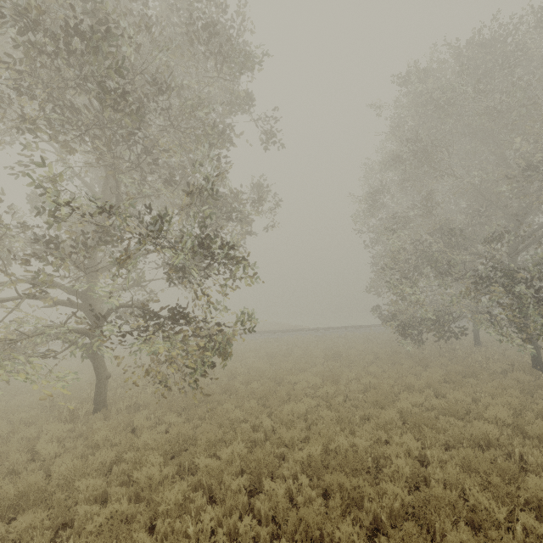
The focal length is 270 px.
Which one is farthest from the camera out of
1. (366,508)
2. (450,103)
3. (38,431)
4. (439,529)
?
(450,103)

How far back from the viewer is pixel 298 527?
4438 millimetres

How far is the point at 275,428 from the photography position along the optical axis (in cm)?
780

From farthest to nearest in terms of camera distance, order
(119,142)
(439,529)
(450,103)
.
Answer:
(450,103)
(119,142)
(439,529)

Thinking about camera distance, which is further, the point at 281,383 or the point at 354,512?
the point at 281,383

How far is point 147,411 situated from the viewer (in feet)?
29.8

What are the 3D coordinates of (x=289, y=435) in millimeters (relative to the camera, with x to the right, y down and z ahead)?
(458, 4122, 6816)

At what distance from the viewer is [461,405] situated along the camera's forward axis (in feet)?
29.0

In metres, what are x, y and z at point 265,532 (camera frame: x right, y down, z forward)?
(-0.09, 4.25, 4.42)

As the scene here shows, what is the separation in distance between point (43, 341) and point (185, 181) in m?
7.42

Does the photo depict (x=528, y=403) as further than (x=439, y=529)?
Yes

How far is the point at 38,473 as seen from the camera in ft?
20.4

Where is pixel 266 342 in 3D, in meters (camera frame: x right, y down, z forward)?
(-0.40, 6.14, 23.53)

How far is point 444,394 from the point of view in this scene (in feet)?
33.1

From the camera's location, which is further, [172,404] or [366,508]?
[172,404]

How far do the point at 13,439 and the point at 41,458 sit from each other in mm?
2034

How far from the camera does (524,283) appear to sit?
920 centimetres

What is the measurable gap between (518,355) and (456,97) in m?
13.2

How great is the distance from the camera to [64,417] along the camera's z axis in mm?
8930

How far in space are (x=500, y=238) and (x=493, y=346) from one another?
1015cm

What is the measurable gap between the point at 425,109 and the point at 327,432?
1434 centimetres

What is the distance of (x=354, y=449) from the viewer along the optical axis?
6.91 metres
